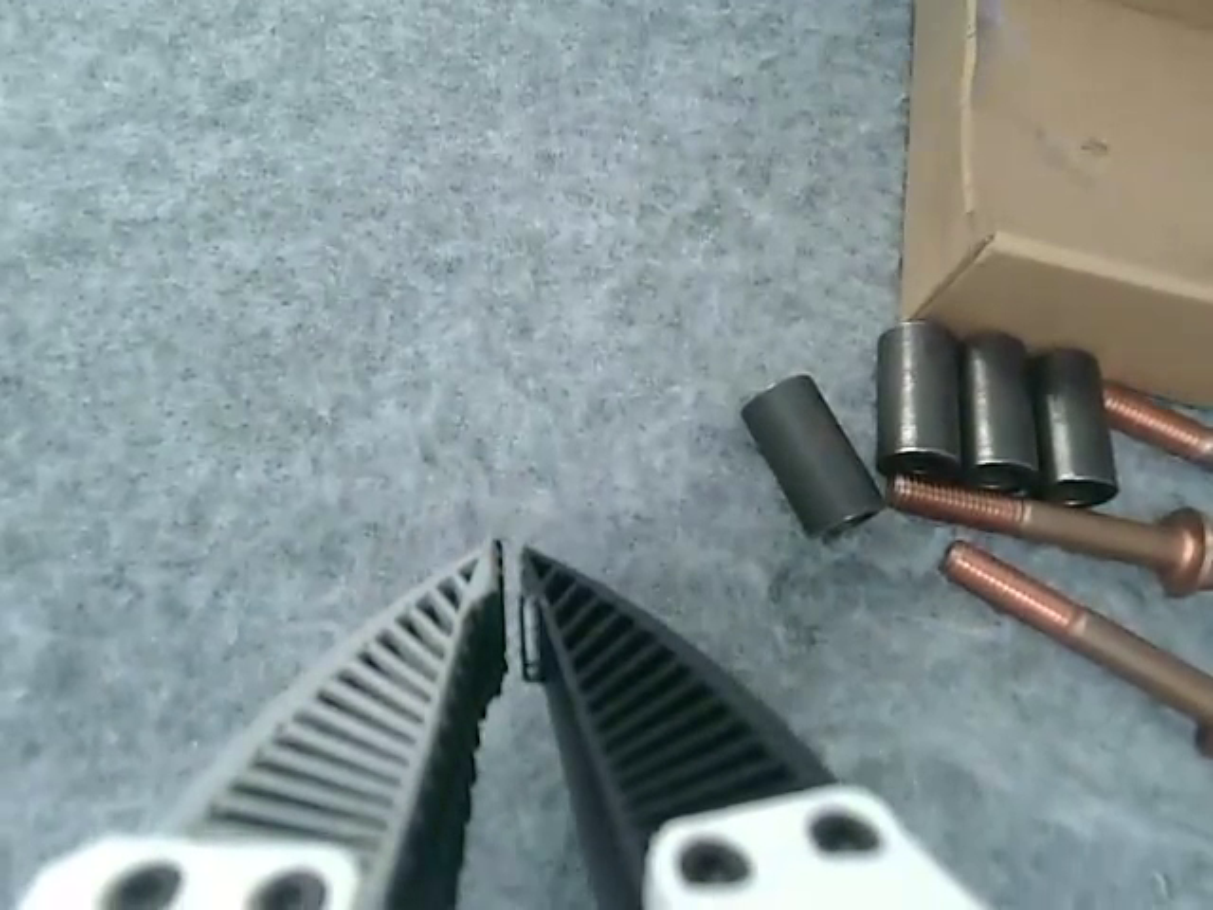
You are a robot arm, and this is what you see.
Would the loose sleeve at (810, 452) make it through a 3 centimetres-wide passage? Yes
